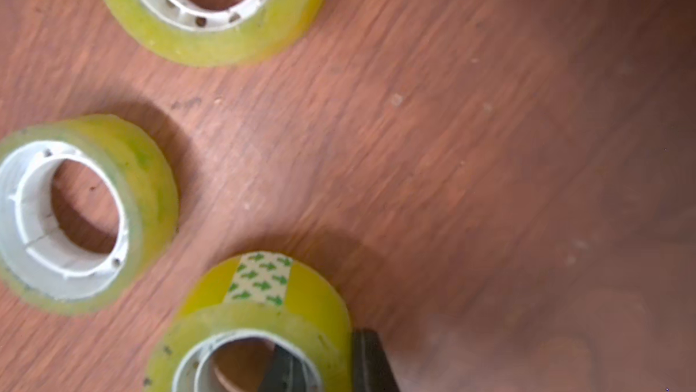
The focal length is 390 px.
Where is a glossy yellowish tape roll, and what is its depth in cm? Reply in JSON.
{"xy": [68, 280], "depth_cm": 9.2}
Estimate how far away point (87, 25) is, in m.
0.096
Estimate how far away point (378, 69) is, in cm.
9.2
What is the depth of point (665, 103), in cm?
8.8
